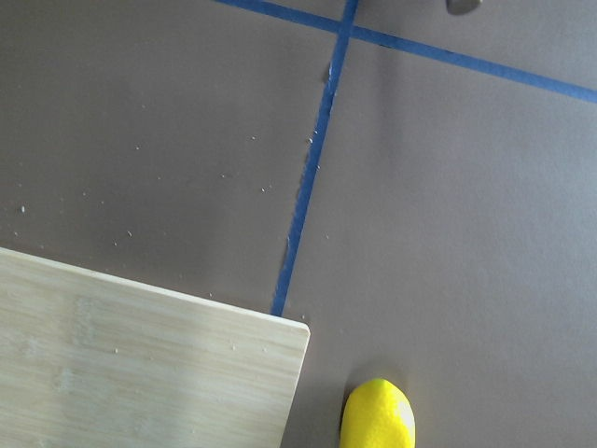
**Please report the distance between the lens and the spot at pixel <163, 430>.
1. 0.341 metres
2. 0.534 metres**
1

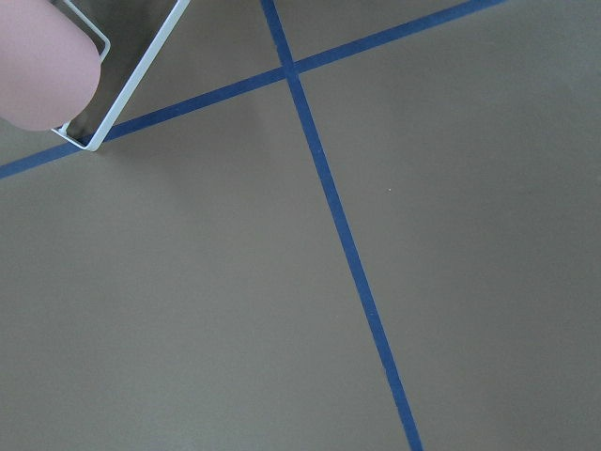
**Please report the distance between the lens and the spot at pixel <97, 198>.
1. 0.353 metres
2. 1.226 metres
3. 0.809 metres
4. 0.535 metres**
1

